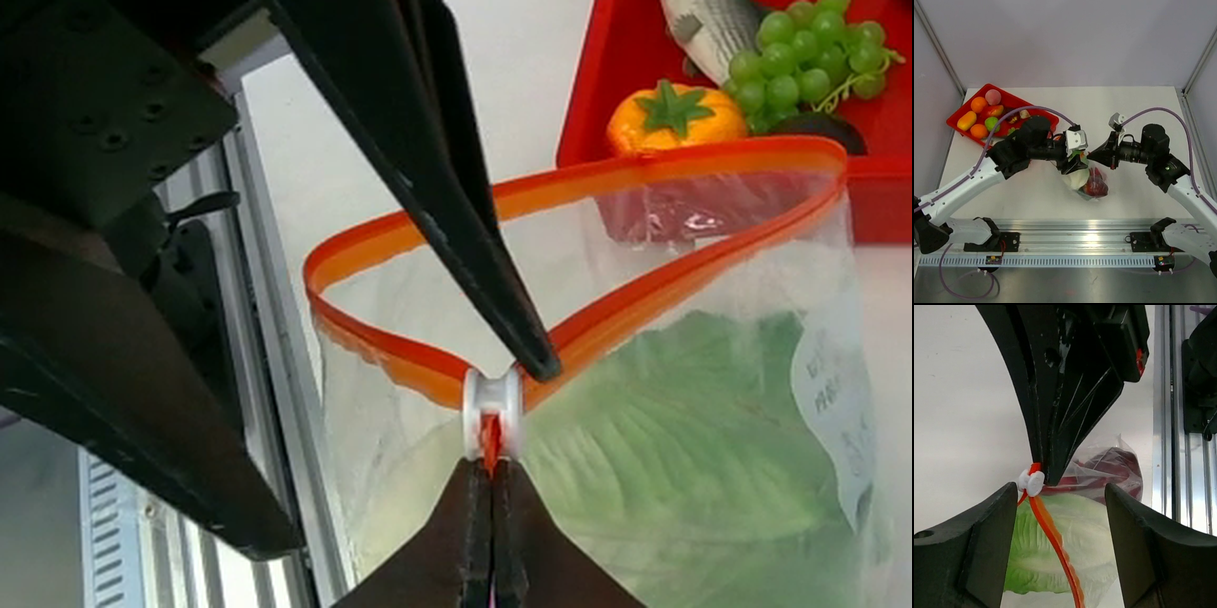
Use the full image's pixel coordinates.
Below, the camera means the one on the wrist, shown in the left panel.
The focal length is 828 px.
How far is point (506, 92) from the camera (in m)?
0.61
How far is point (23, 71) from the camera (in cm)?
13.0
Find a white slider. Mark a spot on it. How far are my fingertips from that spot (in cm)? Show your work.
Where the fingertips would meet: pixel (490, 477), depth ≈ 14.9 cm
White slider: pixel (500, 404), depth ≈ 14.6 cm
Ahead = object depth - fingertip depth = 14.6 - 14.9 = -0.3 cm
Right of the fingertips ≈ 0.2 cm
Down from the fingertips ≈ -1.3 cm
Straight-line distance = √(ahead² + right² + down²) = √((-0.3)² + 0.2² + (-1.3)²) = 1.3 cm
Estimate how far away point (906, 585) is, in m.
0.37
